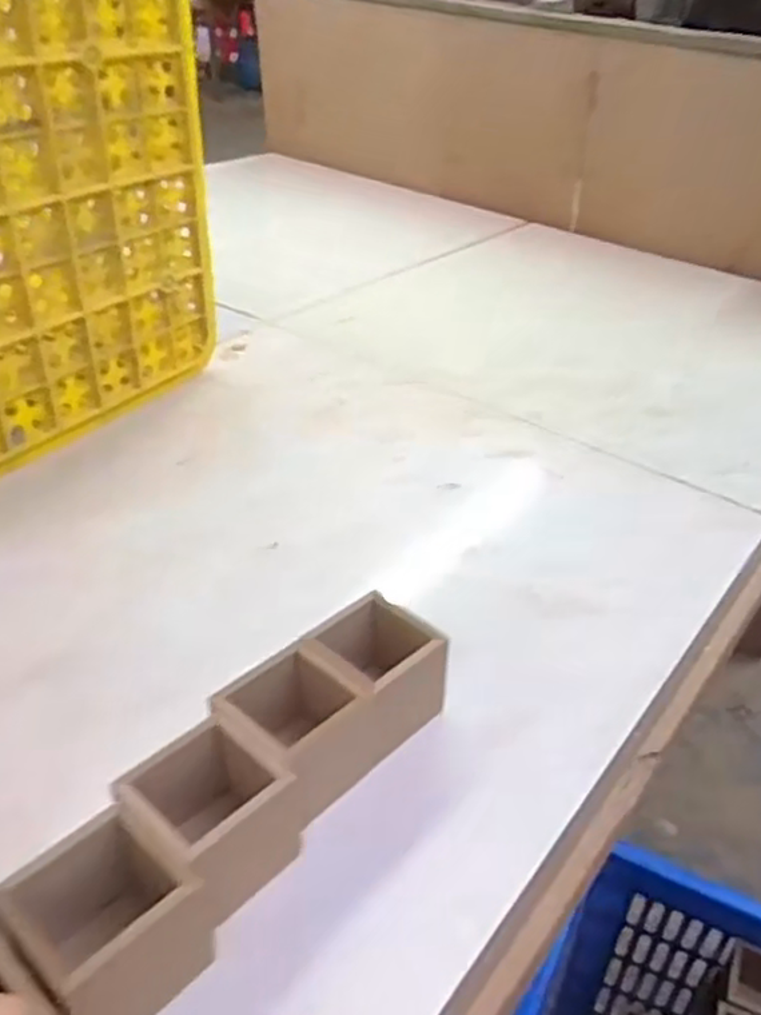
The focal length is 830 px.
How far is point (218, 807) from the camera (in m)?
0.368
